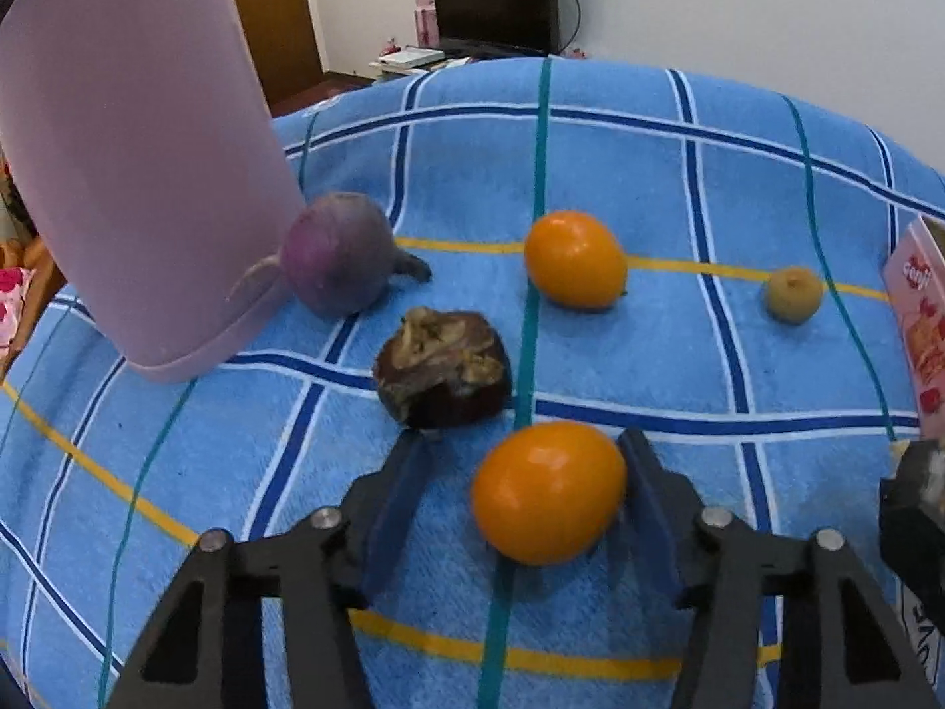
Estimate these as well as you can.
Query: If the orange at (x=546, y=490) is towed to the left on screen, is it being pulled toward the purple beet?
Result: yes
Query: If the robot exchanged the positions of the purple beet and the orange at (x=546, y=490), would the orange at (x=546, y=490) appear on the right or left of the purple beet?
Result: left
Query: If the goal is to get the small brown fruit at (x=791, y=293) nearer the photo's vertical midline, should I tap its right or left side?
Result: right
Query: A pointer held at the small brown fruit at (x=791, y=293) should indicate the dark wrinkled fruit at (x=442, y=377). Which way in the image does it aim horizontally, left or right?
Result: left
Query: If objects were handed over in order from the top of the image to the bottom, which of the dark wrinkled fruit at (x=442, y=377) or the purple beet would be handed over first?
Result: the purple beet
